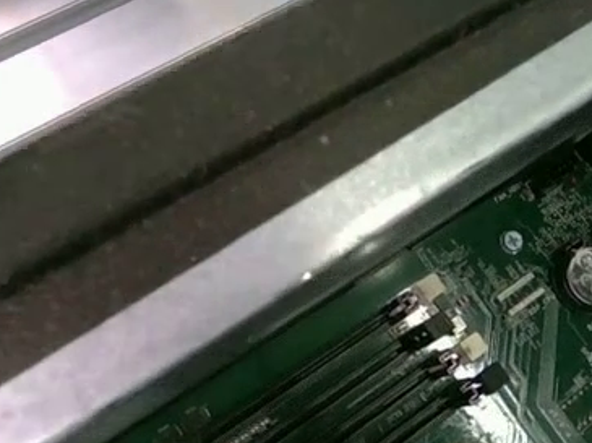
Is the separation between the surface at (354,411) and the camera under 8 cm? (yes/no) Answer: No
